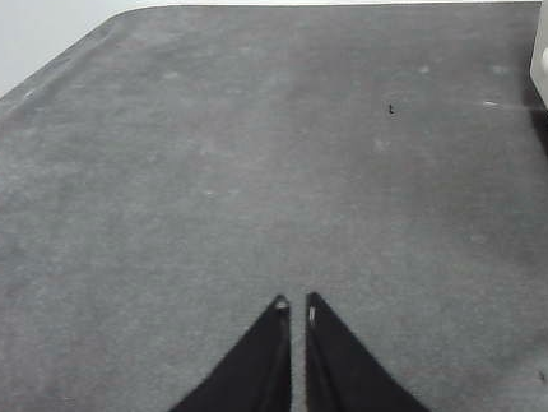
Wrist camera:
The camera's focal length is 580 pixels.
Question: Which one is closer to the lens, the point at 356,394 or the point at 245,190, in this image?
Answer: The point at 356,394

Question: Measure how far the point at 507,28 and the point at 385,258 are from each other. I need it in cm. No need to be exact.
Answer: 38 cm

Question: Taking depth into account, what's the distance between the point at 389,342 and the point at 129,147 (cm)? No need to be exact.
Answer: 26 cm

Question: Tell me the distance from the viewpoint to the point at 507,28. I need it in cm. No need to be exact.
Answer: 58 cm

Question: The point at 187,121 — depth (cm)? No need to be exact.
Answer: 46 cm

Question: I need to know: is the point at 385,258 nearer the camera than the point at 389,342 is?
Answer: Nope

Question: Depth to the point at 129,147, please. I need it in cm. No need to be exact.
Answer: 44 cm

